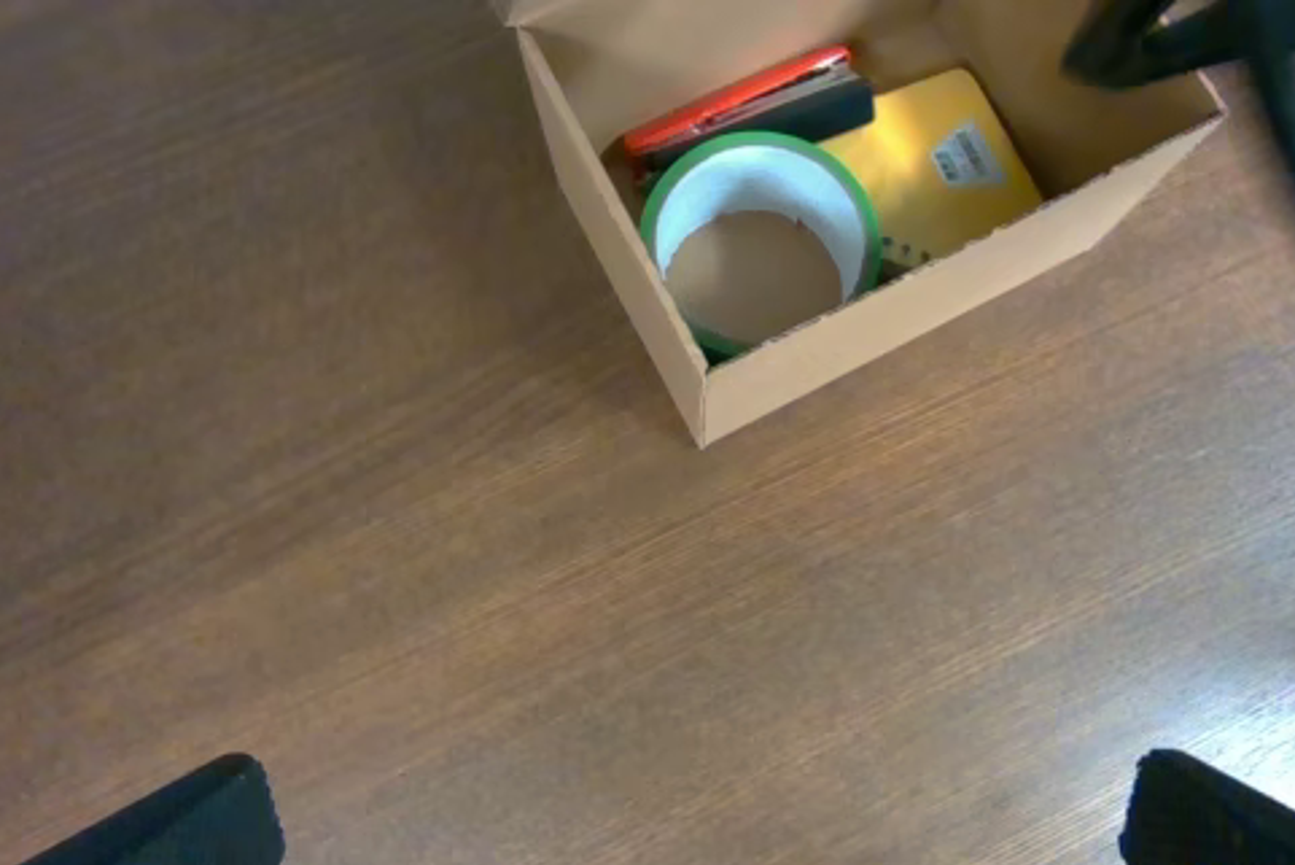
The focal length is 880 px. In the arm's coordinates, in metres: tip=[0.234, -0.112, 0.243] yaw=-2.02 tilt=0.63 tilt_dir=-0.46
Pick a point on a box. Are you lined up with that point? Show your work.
Box: at (927, 284)
Spot straight below the gripper: (705, 686)
Error right in the image ≈ 0.070 m
Error up in the image ≈ 0.129 m
Image right, in the arm's axes = (cos(yaw), sin(yaw)) = (cos(-2.02), sin(-2.02)) = (-0.434, -0.901)
Image up, in the arm's axes = (-sin(yaw), cos(yaw)) = (0.901, -0.434)
Move = error right × image right + error up × image up = 0.070 × (-0.434, -0.901) + 0.129 × (0.901, -0.434) = (0.086, -0.119) m
Target = tip + move = (0.234, -0.112) + (0.086, -0.119) = (0.320, -0.231) m
Length of the move = √(0.086² + (-0.119)²) = 0.147 m
Lined up (within 0.02 m)? 0.147 ≥ 0.02, so no
